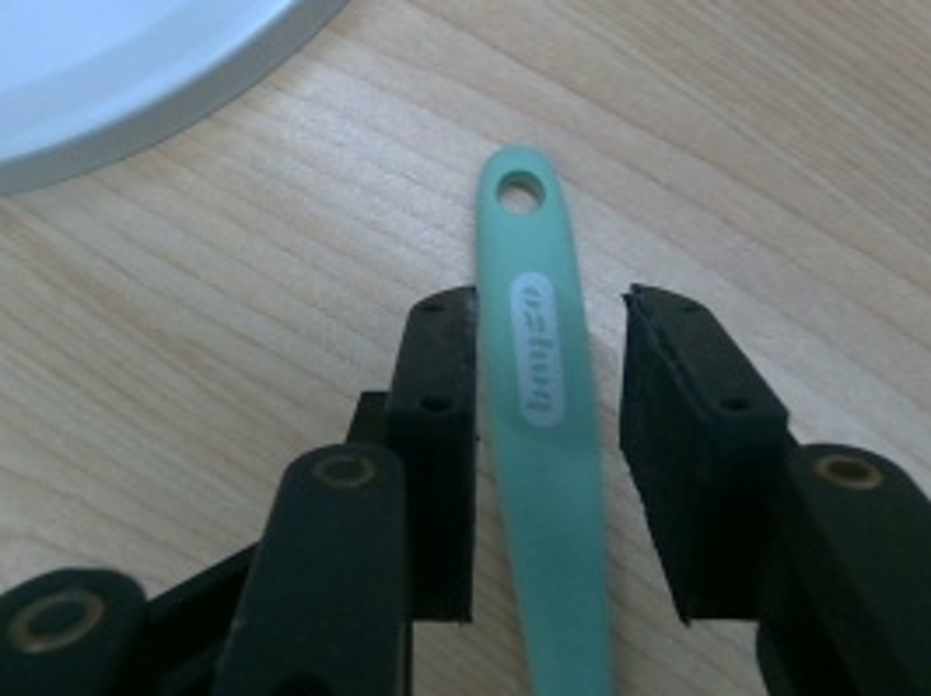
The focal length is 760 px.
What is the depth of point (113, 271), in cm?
13.1
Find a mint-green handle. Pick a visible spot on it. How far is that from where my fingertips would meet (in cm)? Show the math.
Where the fingertips would meet: pixel (548, 344), depth ≈ 11.2 cm
Mint-green handle: pixel (533, 327), depth ≈ 12.6 cm
Forward = object depth − fingertip depth = 12.6 − 11.2 = 1.4 cm
Right of the fingertips ≈ -0.1 cm
Down from the fingertips ≈ -0.2 cm
Total distance = √(forward² + right² + down²) = √(1.4² + (-0.1)² + (-0.2)²) = 1.4 cm
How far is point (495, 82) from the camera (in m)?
0.136
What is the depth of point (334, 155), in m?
0.134
